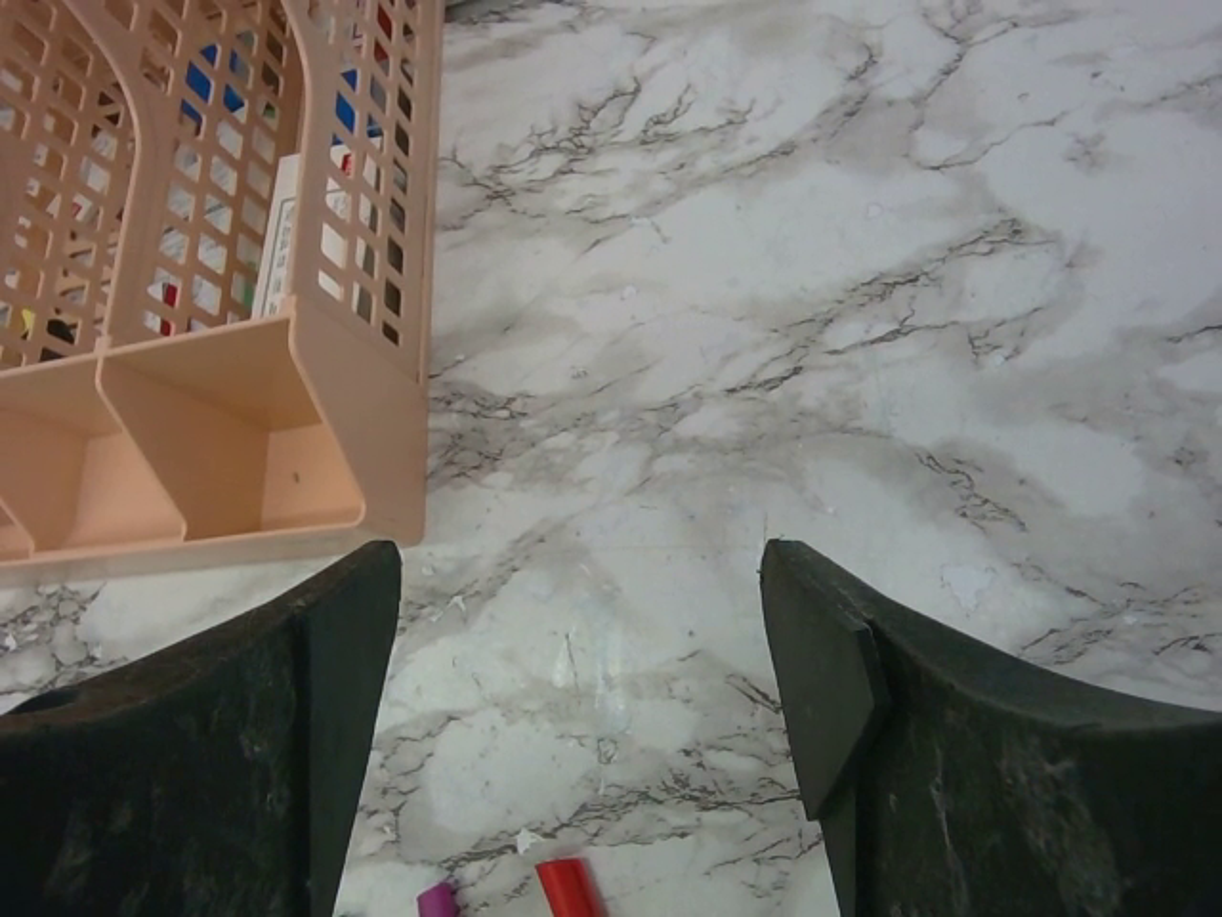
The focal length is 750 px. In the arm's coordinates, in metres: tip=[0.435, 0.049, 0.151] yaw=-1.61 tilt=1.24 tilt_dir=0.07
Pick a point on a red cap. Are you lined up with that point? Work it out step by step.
Red cap: at (554, 870)
Where the gripper would land if lowered vertically: (699, 633)
Error right in the picture ≈ -0.052 m
Error up in the picture ≈ -0.078 m
Picture right, in the arm's axes = (cos(yaw), sin(yaw)) = (cos(-1.61), sin(-1.61)) = (-0.039, -0.999)
Picture up, in the arm's axes = (-sin(yaw), cos(yaw)) = (0.999, -0.039)
Move = error right × picture right + error up × picture up = -0.052 × (-0.039, -0.999) + (-0.078) × (0.999, -0.039) = (-0.076, 0.055) m
Target = tip + move = (0.435, 0.049) + (-0.076, 0.055) = (0.359, 0.104) m
Length of the move = √((-0.076)² + 0.055²) = 0.094 m
Lined up (within 0.02 m)? 0.094 ≥ 0.02, so no
